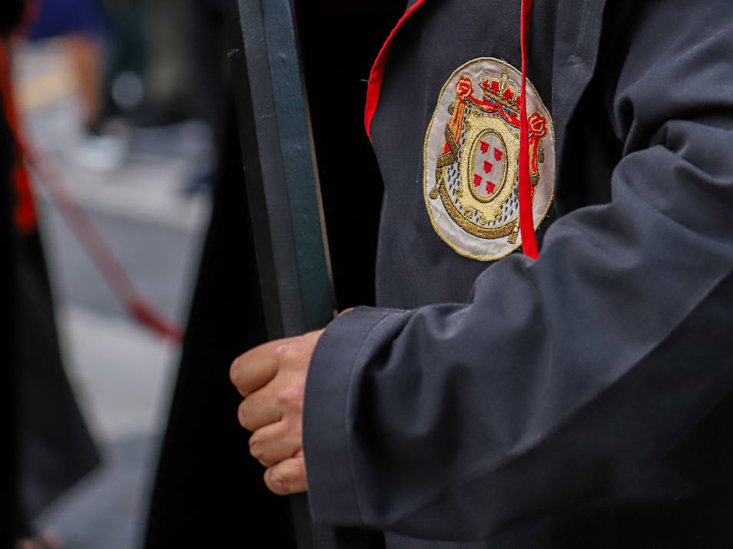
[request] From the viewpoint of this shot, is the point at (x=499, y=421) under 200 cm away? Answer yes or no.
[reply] yes
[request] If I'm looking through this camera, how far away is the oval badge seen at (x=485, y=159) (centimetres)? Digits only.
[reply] 105.6
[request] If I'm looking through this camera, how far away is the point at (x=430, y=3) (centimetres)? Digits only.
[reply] 107.9
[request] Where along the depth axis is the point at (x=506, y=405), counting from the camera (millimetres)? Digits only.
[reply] 920
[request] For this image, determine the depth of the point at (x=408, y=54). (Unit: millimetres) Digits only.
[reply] 1104
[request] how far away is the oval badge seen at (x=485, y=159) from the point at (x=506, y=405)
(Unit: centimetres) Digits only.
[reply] 19.4
